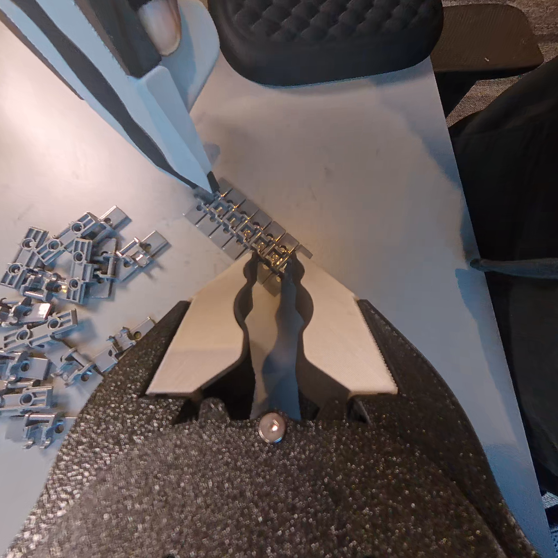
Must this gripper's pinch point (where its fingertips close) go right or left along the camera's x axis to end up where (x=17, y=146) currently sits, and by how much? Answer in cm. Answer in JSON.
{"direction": "left", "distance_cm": 17.7}

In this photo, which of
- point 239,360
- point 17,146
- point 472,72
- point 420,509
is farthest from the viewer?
point 472,72

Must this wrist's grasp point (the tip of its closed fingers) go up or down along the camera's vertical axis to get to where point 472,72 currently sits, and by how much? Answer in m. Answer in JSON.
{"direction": "up", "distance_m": 0.238}

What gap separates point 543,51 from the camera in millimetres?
1176

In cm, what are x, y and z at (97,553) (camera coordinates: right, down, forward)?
(-2.8, 4.3, 3.7)

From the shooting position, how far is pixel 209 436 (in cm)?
5.0

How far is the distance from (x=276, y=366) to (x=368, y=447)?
102 mm

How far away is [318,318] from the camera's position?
87 millimetres

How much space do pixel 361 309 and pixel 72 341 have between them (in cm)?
16.6

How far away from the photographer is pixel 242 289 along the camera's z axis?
0.334ft

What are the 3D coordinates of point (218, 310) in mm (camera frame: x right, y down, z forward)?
(-23, 12, 90)

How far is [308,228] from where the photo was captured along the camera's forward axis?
16.5 cm

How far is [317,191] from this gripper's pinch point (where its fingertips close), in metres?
0.06

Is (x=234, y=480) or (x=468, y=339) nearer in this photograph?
(x=234, y=480)

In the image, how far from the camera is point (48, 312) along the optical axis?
5.46 inches

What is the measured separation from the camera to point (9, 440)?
12.9 cm

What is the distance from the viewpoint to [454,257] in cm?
16.9

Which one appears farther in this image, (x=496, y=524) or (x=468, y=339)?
(x=468, y=339)

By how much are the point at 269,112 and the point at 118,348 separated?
19.3 cm

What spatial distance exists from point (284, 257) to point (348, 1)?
202mm

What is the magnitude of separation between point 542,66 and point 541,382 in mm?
218

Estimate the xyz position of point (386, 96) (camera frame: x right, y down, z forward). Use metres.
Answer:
(0.087, -0.148, 0.190)

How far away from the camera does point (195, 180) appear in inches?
5.37

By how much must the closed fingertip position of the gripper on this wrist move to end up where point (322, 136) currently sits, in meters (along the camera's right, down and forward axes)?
(0.033, -0.095, 0.026)

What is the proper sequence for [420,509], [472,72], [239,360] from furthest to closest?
1. [472,72]
2. [239,360]
3. [420,509]

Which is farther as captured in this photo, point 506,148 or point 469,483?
point 506,148
